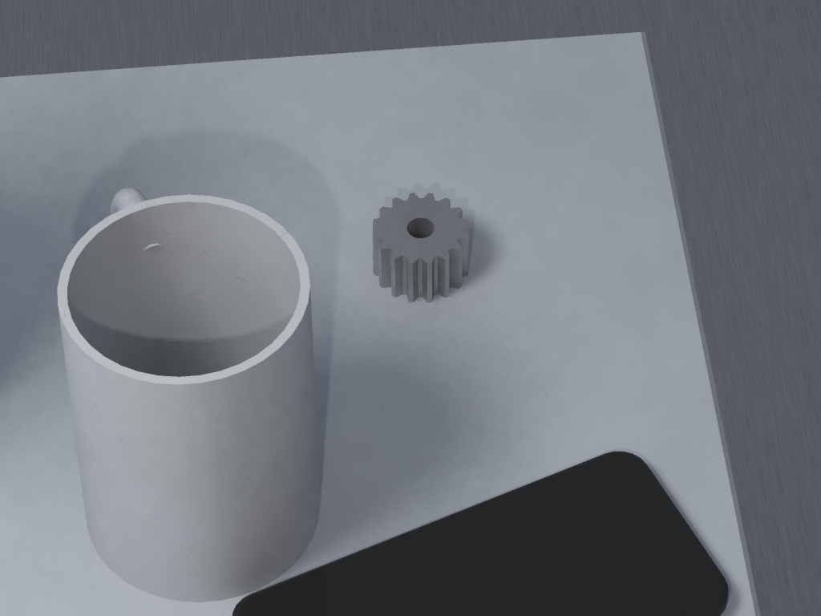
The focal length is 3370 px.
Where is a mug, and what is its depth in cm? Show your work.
Pixel: (196, 443)
Endpoints: (179, 195), (198, 602)
Apparent size = √((198 − 179)² + (602 − 195)²) = 407 px
Real size ≈ 13.3 cm
Depth = focal length × real size / apparent size = 3370 × 13.3 / 407 = 110.1 cm
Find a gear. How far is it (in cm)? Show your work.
Pixel: (420, 247)
Endpoints: (420, 198), (420, 296)
Apparent size = 296 − 198 = 98 px
Real size ≈ 3.4 cm
Depth = focal length × real size / apparent size = 3370 × 3.4 / 98 = 116.9 cm
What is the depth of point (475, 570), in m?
1.081
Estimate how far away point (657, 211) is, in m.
1.195
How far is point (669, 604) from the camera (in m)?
1.072
